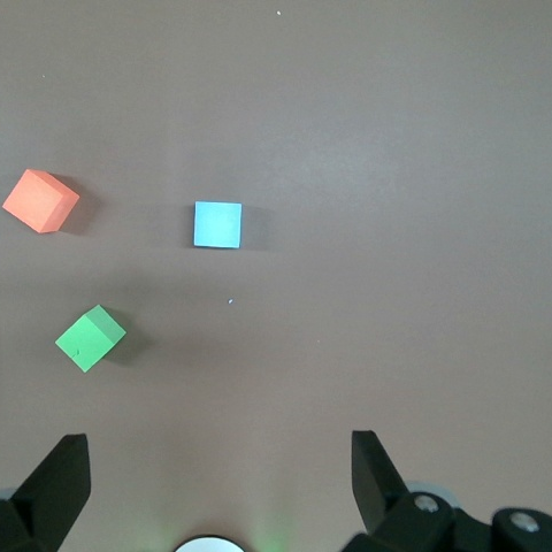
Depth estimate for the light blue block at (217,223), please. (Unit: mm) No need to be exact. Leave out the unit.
590

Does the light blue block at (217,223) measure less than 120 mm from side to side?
yes

